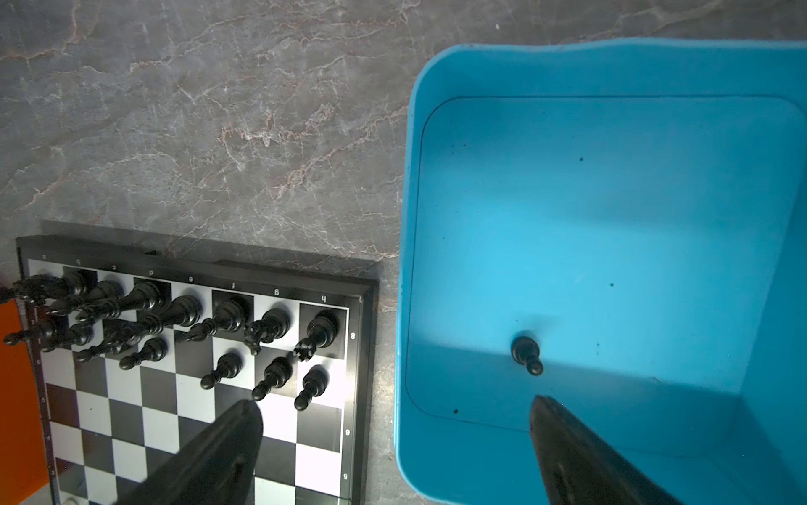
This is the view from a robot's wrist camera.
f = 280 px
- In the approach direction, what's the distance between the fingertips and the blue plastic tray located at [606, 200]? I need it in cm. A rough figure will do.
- 8 cm
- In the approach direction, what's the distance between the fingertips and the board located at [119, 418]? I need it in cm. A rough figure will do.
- 8 cm
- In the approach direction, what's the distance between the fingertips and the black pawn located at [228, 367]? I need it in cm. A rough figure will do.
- 7 cm
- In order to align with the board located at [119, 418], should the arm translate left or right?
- left
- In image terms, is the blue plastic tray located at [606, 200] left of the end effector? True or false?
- false
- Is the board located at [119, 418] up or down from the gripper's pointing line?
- down
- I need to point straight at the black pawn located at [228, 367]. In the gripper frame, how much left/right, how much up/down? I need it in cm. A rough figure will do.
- 11 cm left, then 6 cm down
